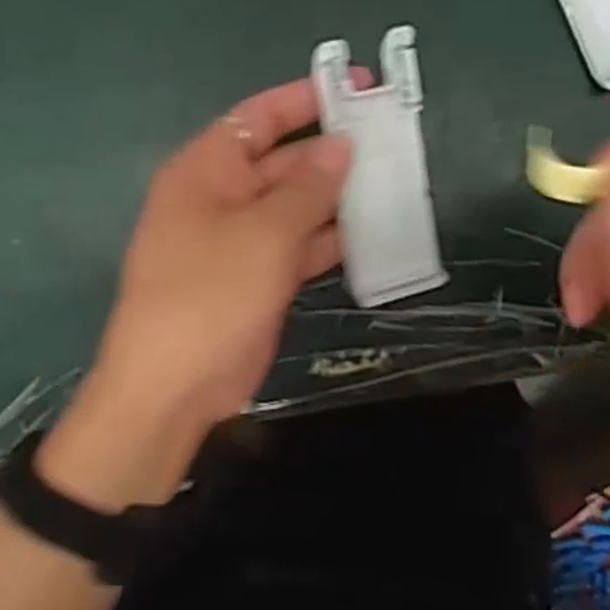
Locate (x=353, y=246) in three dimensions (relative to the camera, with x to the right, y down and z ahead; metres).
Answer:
(0.019, -0.024, 0.345)

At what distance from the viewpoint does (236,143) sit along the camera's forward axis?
0.314 metres

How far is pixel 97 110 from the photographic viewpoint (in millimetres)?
376

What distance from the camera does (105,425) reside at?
283mm

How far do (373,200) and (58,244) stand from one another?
0.146 metres

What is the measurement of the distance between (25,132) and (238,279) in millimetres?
146

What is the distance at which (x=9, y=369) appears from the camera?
38.2cm

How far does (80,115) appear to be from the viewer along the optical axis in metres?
0.376

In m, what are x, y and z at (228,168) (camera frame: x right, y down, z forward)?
(-0.028, -0.049, 0.304)

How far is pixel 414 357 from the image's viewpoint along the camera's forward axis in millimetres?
382

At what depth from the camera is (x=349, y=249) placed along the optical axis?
0.346 meters

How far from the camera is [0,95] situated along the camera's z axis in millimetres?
367

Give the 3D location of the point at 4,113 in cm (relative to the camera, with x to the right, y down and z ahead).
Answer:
(-13.4, -8.5, 36.9)

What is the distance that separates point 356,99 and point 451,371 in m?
0.131

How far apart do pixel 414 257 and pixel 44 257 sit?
16.7cm

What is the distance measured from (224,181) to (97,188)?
107mm

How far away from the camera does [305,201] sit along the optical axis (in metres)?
0.309

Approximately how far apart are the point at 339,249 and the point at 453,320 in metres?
0.068
